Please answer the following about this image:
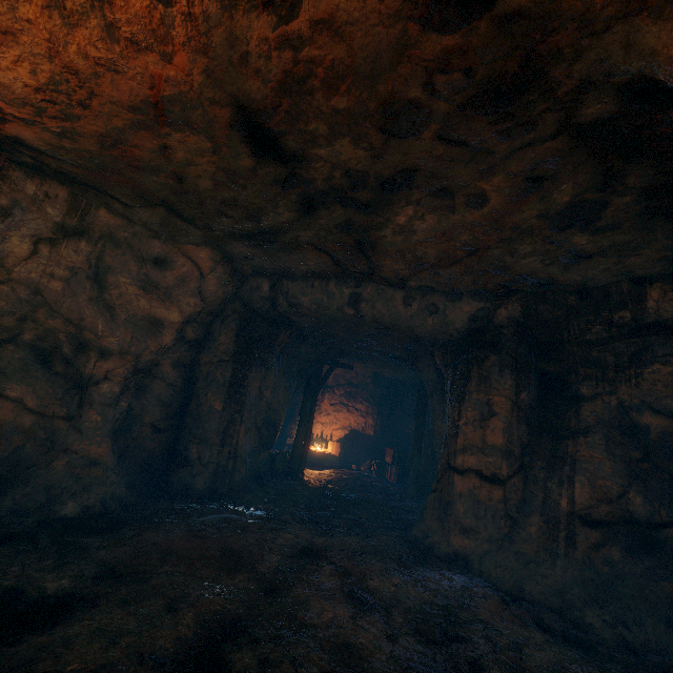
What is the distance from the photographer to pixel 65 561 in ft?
12.8

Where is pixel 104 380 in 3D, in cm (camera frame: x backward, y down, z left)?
(-614, 80, 423)

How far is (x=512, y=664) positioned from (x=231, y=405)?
6.57 meters

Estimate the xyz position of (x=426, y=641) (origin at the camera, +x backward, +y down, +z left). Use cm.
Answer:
(-378, 343, -101)

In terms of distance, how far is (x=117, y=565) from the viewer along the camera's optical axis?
4.03 m

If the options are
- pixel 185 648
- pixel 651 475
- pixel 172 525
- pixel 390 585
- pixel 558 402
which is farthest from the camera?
pixel 558 402

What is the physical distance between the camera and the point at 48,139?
357 cm

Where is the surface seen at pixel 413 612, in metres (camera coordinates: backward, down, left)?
(-4.33, 3.55, -0.99)

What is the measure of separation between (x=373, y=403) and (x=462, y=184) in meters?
13.4

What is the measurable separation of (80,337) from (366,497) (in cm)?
823

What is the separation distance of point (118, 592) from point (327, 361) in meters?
9.07

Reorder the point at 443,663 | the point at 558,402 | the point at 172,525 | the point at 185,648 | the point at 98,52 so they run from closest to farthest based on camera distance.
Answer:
the point at 98,52 < the point at 185,648 < the point at 443,663 < the point at 172,525 < the point at 558,402

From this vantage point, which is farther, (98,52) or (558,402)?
(558,402)

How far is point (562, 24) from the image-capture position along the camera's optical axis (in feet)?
7.07

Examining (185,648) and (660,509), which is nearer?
(185,648)

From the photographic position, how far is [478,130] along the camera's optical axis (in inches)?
125

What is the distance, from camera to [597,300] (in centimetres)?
578

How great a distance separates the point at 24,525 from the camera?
467cm

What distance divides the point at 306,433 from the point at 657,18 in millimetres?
11688

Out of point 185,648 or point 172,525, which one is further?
point 172,525

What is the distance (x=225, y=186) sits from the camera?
4.20 meters

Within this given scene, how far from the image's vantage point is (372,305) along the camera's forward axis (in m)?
7.68

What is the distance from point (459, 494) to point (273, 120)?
6.63 m
